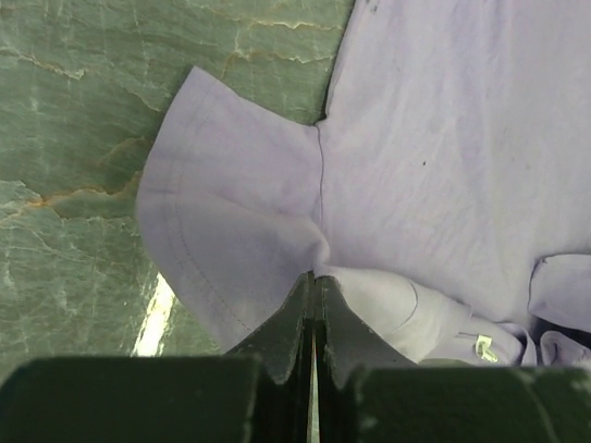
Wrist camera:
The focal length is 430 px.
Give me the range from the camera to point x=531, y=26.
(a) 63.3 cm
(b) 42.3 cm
b

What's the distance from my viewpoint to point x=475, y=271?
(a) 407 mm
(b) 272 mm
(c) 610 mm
a

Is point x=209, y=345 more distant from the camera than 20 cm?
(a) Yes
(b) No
a

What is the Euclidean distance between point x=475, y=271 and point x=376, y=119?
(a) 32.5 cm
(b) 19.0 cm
b

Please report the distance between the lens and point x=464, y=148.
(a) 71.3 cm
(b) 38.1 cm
b

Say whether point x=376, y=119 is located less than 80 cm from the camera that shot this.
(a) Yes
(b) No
a

